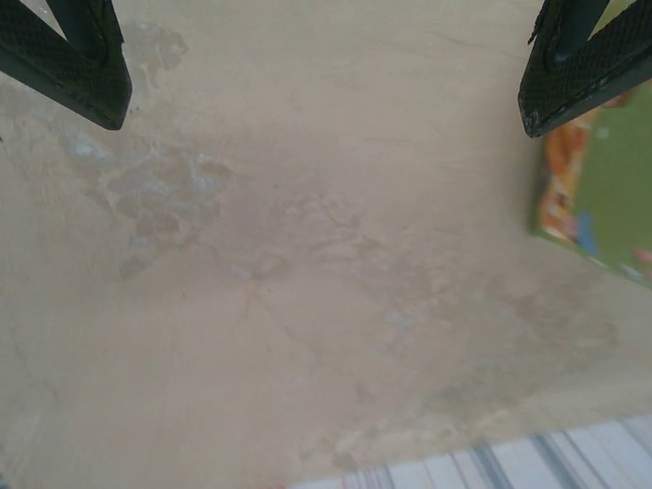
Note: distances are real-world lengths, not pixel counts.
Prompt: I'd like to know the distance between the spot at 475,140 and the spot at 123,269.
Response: 280 millimeters.

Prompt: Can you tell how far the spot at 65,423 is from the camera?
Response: 356 millimeters.

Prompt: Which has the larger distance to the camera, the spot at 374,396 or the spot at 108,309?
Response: The spot at 374,396.

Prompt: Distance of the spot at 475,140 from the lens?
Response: 302 millimeters.

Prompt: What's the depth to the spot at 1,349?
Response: 307 millimeters.

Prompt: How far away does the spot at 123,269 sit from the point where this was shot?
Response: 296 millimeters.

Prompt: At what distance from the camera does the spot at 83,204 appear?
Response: 267 millimeters.

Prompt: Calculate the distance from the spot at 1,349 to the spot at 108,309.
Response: 88 millimeters.

